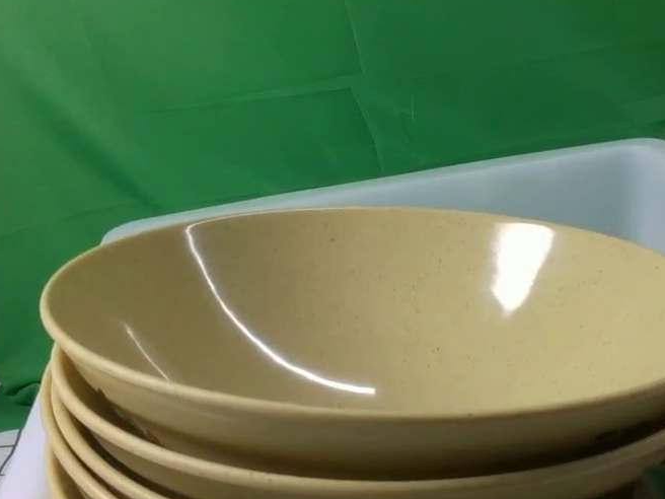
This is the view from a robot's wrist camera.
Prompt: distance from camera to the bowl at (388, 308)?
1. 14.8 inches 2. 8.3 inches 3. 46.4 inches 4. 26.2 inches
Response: 1

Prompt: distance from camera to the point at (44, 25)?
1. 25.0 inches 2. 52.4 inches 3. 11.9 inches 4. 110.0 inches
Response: 1

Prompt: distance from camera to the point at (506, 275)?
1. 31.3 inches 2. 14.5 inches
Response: 2

